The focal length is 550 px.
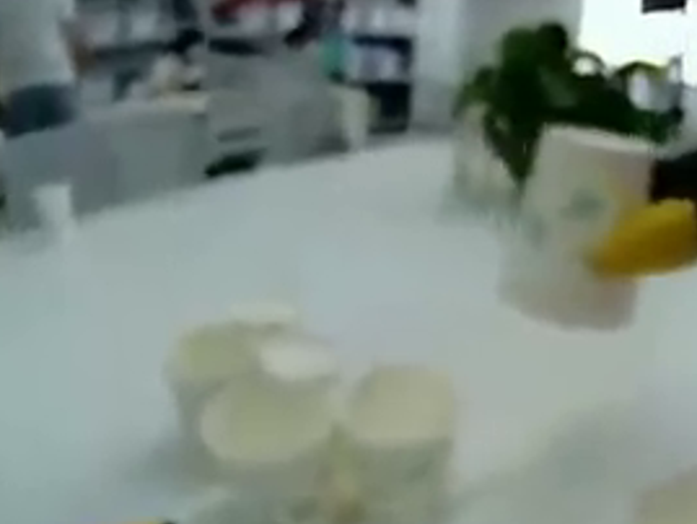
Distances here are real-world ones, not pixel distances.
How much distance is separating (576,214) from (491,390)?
237 mm

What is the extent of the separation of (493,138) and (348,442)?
708 mm

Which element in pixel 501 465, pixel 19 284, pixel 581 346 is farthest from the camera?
pixel 19 284

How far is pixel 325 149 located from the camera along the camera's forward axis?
1999mm

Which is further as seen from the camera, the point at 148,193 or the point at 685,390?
the point at 148,193

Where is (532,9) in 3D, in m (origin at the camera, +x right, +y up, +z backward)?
(1.959, 2.931, -5.593)

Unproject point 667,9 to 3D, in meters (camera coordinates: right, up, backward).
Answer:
(1.210, 1.050, -1.774)

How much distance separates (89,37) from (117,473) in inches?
189.99

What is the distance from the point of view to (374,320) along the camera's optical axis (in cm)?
55.2

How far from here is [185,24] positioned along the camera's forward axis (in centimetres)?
459.5

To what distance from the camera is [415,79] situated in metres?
5.86

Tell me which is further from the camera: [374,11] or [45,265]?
[374,11]

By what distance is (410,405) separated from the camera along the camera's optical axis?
0.29 m

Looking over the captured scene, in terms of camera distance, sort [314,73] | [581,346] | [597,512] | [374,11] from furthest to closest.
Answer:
1. [374,11]
2. [314,73]
3. [581,346]
4. [597,512]

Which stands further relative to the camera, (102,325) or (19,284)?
(19,284)

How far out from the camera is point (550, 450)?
1.166 feet

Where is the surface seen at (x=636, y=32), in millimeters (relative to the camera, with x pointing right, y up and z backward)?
(2765, 2388, -4673)

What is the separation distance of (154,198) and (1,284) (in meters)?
0.41

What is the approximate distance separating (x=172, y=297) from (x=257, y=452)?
40.2 centimetres

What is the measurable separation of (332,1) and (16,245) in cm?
350.7

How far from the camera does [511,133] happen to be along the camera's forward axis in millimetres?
824

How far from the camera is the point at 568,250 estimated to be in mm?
235

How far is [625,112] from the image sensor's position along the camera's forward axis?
73.1 centimetres
